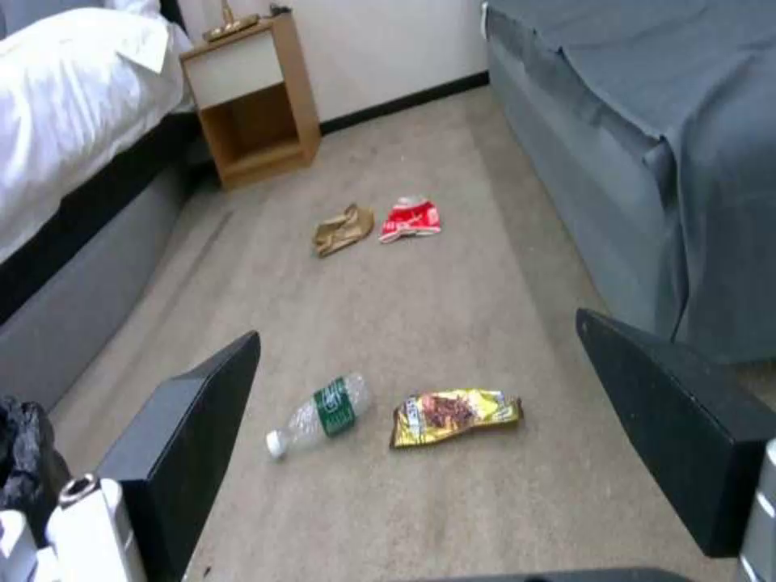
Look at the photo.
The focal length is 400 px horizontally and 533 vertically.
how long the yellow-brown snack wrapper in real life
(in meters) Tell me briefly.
I'd guess 0.197 metres.
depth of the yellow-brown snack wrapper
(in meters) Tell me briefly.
About 0.636 metres.
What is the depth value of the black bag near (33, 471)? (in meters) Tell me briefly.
0.386 metres, roughly.
